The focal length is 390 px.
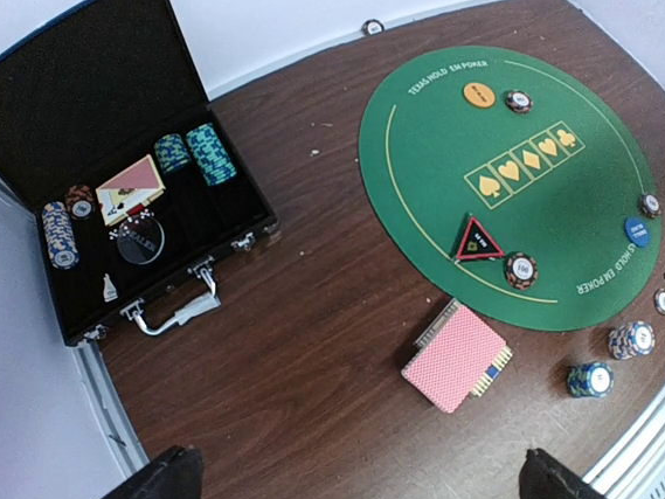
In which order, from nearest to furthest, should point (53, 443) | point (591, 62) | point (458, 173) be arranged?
point (53, 443) → point (458, 173) → point (591, 62)

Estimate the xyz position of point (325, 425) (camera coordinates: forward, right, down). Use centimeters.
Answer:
(37.9, -0.9, 18.2)

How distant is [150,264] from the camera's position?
436 mm

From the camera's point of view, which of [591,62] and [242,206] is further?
[591,62]

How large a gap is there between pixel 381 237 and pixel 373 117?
0.183 m

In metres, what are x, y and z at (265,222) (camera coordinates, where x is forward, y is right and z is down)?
(0.437, -0.075, -0.030)

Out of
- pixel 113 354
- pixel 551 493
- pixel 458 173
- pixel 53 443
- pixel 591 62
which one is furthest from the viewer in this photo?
pixel 591 62

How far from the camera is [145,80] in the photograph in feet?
1.396

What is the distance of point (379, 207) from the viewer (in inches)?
18.49

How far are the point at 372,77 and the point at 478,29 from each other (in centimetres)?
25.6

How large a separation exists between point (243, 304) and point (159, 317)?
0.104m

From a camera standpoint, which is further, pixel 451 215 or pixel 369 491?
pixel 451 215

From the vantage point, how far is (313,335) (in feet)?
1.362

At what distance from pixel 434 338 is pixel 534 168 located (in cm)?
29.4

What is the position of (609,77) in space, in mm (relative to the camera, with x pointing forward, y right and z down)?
(580, 527, -343)

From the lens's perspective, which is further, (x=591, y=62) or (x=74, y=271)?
(x=591, y=62)

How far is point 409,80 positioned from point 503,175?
205mm

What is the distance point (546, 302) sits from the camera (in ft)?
1.376

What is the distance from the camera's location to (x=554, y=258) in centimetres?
44.0

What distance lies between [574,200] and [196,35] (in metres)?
0.574

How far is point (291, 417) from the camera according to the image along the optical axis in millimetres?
383

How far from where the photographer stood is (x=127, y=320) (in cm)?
42.5

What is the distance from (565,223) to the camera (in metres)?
0.458
